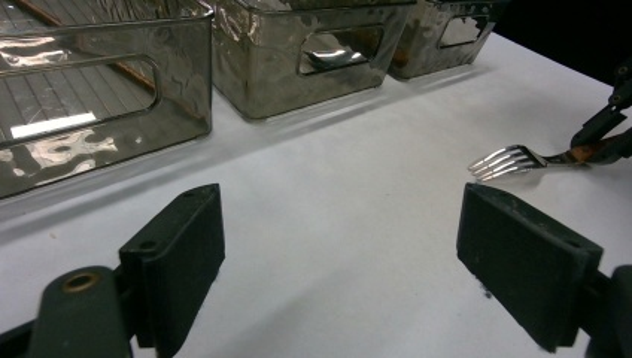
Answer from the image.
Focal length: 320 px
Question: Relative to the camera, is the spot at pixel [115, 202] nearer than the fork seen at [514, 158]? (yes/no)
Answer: Yes.

